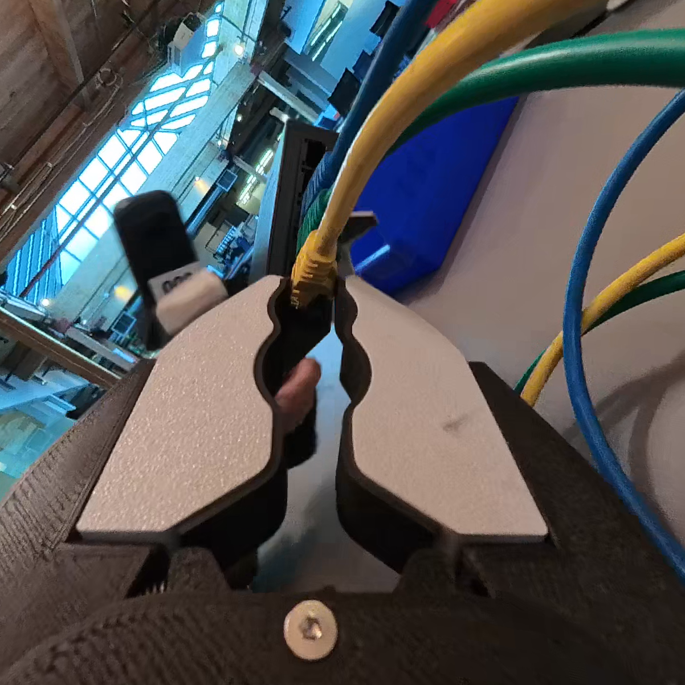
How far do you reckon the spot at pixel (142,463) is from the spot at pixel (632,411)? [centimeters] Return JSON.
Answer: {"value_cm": 17.8}
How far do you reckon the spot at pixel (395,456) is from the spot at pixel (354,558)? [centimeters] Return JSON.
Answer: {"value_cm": 22.9}
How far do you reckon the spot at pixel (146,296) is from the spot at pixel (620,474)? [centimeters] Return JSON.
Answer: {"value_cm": 26.7}
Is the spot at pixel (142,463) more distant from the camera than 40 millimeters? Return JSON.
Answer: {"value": true}
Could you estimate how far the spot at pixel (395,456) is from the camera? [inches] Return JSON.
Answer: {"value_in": 3.0}
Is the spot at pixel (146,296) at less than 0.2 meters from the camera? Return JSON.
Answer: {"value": false}
